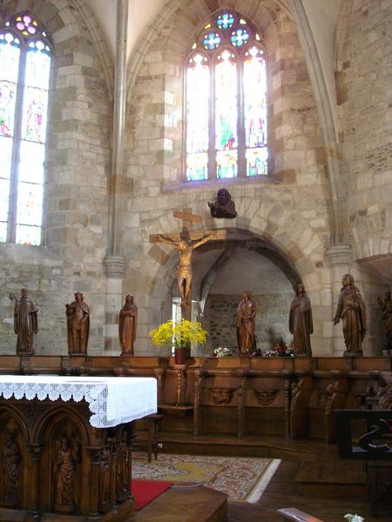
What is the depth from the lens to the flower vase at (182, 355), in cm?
1008.6
